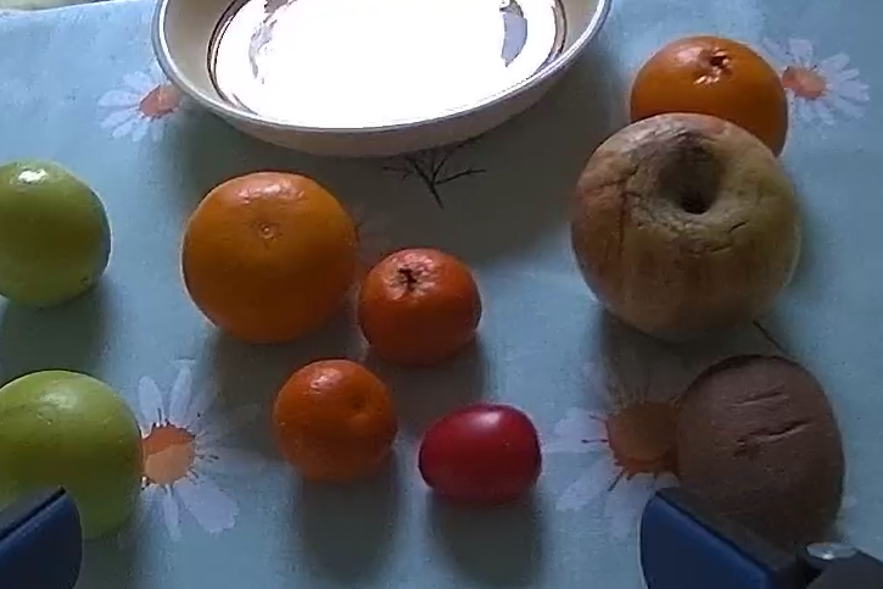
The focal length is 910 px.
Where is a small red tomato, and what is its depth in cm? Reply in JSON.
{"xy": [481, 454], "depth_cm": 24.9}
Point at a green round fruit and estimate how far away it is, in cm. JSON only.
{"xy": [35, 222], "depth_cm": 30.6}
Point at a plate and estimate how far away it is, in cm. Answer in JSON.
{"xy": [380, 12], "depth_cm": 41.0}
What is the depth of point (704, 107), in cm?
29.6
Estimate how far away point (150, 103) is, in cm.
40.5
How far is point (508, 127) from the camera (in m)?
0.360
